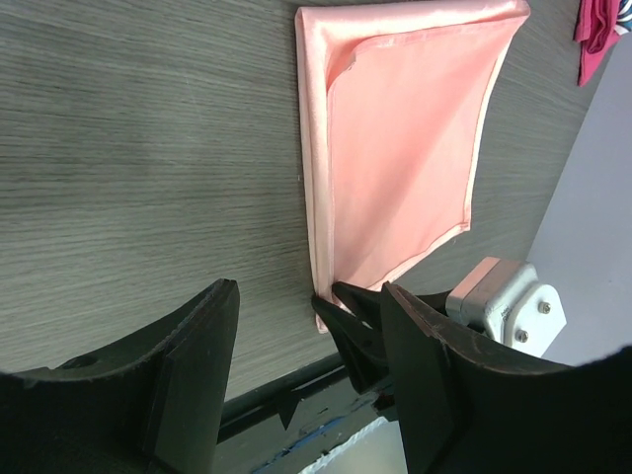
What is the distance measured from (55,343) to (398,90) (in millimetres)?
268

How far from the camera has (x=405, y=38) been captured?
0.27m

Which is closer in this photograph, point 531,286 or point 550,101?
point 531,286

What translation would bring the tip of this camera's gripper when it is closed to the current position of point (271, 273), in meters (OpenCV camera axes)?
(-0.029, 0.006, 0.123)

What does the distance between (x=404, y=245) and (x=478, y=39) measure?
19.0 centimetres

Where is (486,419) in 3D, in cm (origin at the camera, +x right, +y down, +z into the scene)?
(2.6, 2.8, 5.9)

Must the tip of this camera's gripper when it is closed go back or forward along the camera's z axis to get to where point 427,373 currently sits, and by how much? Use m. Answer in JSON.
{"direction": "back", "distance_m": 0.062}

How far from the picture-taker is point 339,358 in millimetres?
405

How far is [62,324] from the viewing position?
18.7 centimetres

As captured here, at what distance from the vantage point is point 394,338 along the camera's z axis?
12.1 cm

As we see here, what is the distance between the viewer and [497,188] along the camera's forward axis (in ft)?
1.66

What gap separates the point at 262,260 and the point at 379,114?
0.14 m

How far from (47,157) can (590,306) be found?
0.86m

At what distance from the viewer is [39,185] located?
0.521 ft

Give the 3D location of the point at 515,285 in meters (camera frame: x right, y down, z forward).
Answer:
(0.090, 0.021, 0.174)

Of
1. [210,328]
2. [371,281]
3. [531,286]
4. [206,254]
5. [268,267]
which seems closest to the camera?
[210,328]

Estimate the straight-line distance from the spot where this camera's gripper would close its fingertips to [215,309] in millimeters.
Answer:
45

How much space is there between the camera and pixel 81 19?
147 millimetres

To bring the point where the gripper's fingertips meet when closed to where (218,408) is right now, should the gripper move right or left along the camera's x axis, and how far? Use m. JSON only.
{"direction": "left", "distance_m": 0.026}

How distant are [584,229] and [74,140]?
805 mm

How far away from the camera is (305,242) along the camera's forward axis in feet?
0.94

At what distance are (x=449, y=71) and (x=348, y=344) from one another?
9.36 inches

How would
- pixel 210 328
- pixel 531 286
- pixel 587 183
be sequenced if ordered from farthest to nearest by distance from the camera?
pixel 587 183 → pixel 531 286 → pixel 210 328

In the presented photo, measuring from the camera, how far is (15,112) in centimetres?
14.4

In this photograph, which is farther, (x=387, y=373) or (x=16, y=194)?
(x=387, y=373)

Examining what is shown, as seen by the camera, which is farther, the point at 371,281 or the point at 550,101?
the point at 550,101

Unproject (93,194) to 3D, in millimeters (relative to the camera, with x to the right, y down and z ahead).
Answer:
(-101, -20, 174)
